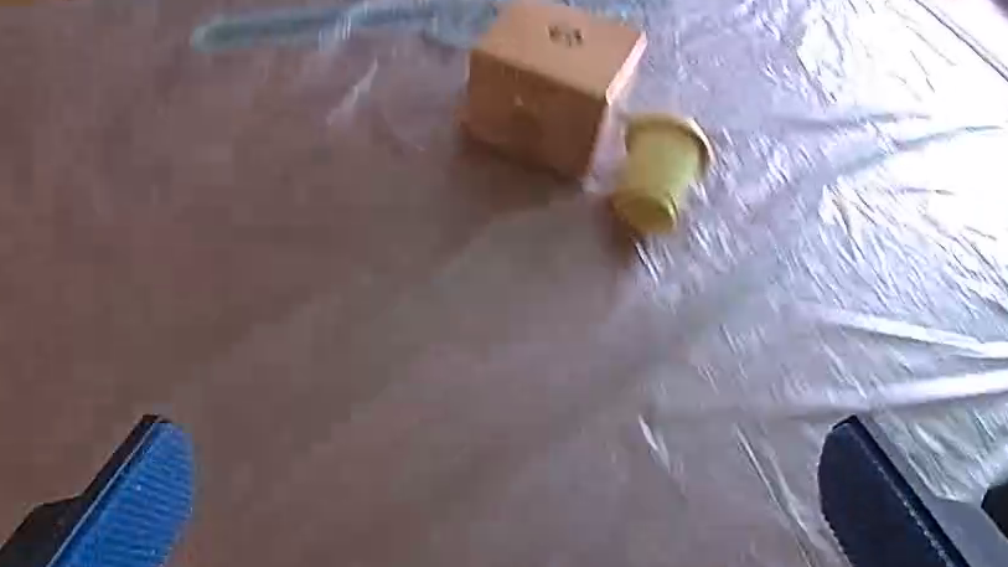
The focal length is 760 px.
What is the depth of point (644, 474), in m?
0.22
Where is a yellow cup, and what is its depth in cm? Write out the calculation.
Location: (657, 171)
Edges: (643, 243), (675, 115)
Apparent size = √((675 - 643)² + (243 - 115)²) = 132 px
Actual size ≈ 5.2 cm
Depth = focal length × actual size / apparent size = 760 × 5.2 / 132 = 29.9 cm
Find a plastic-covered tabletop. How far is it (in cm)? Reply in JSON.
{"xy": [288, 305], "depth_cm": 24.3}
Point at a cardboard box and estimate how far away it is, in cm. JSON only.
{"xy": [553, 101], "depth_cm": 28.4}
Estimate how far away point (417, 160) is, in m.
0.30
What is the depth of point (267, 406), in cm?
21.7
